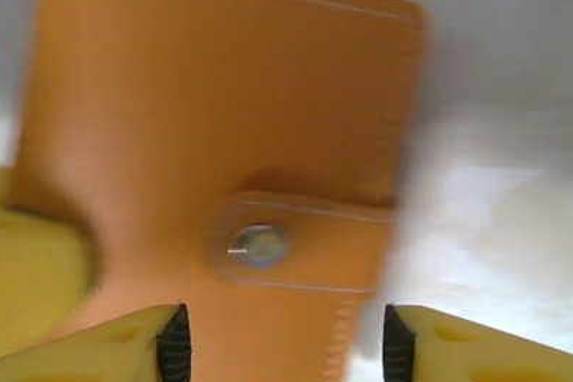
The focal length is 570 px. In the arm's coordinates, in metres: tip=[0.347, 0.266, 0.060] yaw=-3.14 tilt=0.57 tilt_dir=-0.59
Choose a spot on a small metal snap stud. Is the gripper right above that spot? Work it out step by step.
Small metal snap stud: pixel (259, 245)
Where the gripper would land: (354, 267)
Gap right in the picture ≈ -0.017 m
Gap up in the picture ≈ 0.006 m
Picture right, in the arm's axes = (cos(yaw), sin(yaw)) = (cos(-3.14), sin(-3.14)) = (-1.000, -0.002)
Picture up, in the arm's axes = (-sin(yaw), cos(yaw)) = (0.002, -1.000)
Move = gap right × picture right + gap up × picture up = -0.017 × (-1.000, -0.002) + 0.006 × (0.002, -1.000) = (0.017, -0.006) m
New position = tip + move = (0.347, 0.266) + (0.017, -0.006) = (0.364, 0.260) m
Distance to move = √(0.017² + (-0.006)²) = 0.018 m
Lined up (within 0.02 m)? 0.018 < 0.02, so yes
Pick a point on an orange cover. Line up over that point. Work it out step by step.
Orange cover: pixel (207, 100)
Where the gripper would land: (354, 267)
Gap right in the picture ≈ -0.024 m
Gap up in the picture ≈ 0.036 m
Picture right, in the arm's axes = (cos(yaw), sin(yaw)) = (cos(-3.14), sin(-3.14)) = (-1.000, -0.002)
Picture up, in the arm's axes = (-sin(yaw), cos(yaw)) = (0.002, -1.000)
Move = gap right × picture right + gap up × picture up = -0.024 × (-1.000, -0.002) + 0.036 × (0.002, -1.000) = (0.024, -0.036) m
New position = tip + move = (0.347, 0.266) + (0.024, -0.036) = (0.371, 0.230) m
Distance to move = √(0.024² + (-0.036)²) = 0.043 m
Lined up before moving (within 0.02 m)? 0.043 ≥ 0.02, so no
